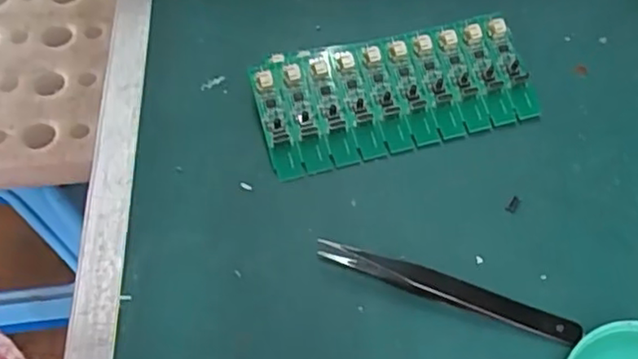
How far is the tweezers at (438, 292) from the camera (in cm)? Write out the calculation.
Opposite edges: (318, 245), (582, 335)
Real size across the view ≈ 12.0 cm
Size in the image = √((582 − 318)² + (335 − 245)²) = 279 px
Focal length ≈ 630 px
Depth = focal length × real size / size in the image = 630 × 12.0 / 279 = 27.1 cm
